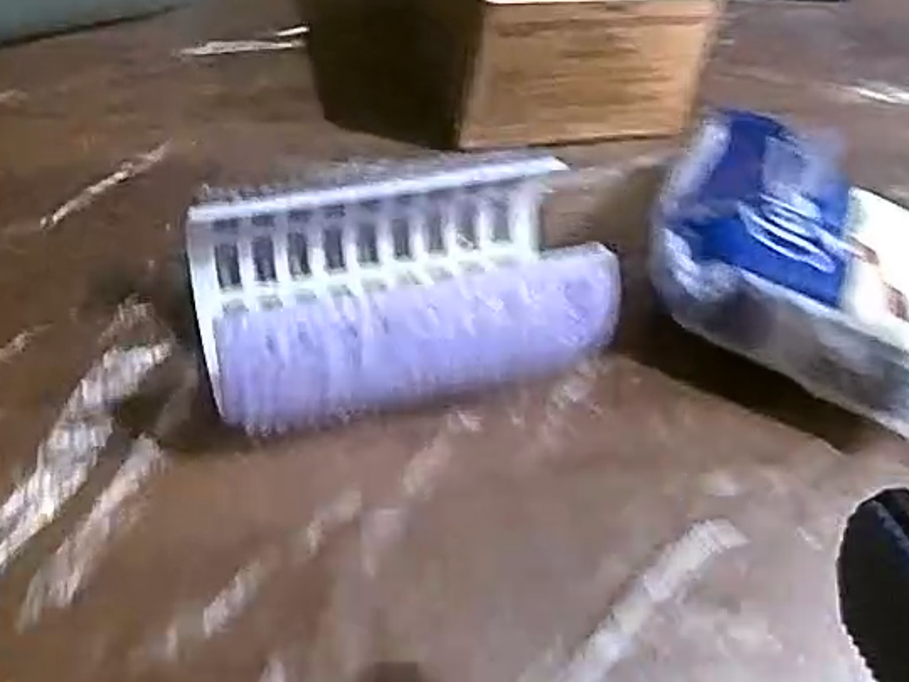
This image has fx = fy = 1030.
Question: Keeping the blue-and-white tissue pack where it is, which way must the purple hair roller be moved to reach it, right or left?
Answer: Right

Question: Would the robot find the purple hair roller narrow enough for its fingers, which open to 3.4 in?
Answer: Yes

